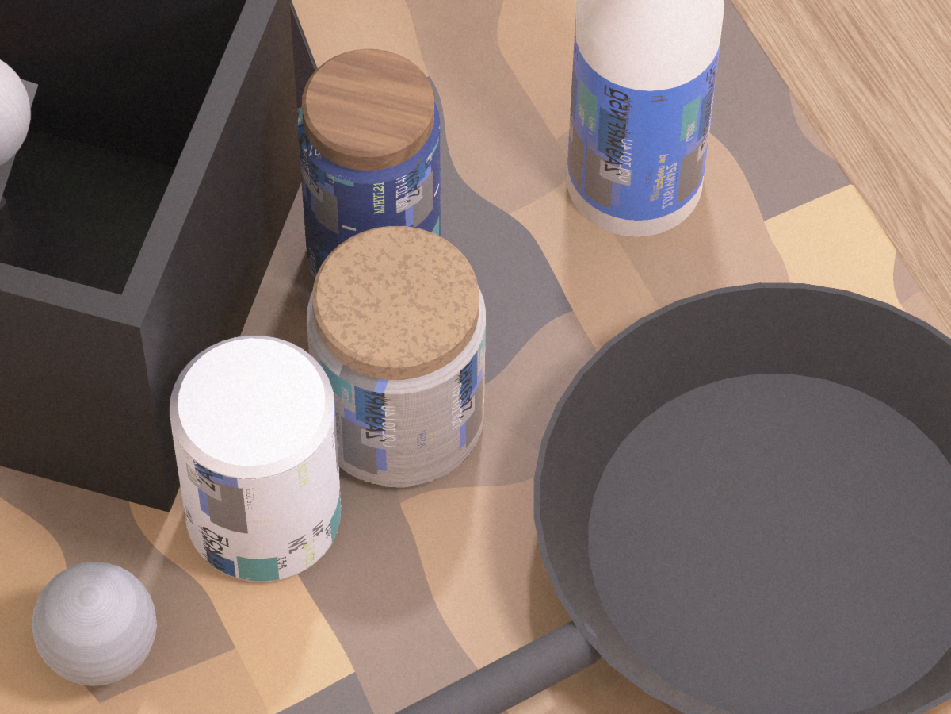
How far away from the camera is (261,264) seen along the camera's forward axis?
1.584 m

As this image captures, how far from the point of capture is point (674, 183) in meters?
1.575

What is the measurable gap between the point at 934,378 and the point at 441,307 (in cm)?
25.3

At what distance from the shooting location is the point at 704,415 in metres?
1.552

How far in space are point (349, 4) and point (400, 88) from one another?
20.5cm

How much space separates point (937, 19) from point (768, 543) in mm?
1368

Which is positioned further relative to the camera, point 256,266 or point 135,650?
point 256,266

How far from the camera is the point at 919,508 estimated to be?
5.006 feet

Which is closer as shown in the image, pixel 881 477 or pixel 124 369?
pixel 124 369

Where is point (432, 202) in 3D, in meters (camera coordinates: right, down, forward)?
(-0.021, -0.074, 1.531)

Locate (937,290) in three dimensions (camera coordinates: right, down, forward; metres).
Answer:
(0.385, -0.055, 2.658)

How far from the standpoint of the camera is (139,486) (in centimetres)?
151.3

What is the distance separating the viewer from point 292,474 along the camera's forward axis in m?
1.424

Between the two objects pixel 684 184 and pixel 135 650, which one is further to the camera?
pixel 684 184

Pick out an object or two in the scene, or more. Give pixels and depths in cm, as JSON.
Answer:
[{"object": "can", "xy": [257, 457], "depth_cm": 141.7}]

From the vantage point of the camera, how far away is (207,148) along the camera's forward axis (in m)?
1.429

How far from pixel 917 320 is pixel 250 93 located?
338 mm

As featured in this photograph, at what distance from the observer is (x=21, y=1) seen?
60.61 inches
